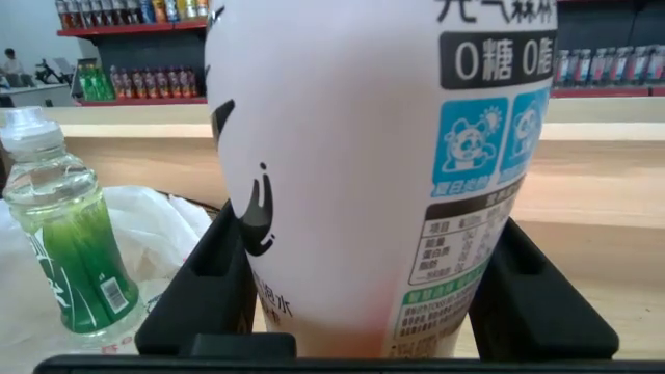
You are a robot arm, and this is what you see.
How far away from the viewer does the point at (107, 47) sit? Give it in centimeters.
~192.4 cm
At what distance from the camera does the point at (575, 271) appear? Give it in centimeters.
~39.3 cm
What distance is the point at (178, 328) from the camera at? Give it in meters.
~0.067 m
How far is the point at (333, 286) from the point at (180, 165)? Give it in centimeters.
~59.2 cm
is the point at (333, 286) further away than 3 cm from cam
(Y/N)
Y
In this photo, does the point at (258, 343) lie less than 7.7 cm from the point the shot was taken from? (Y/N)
Y
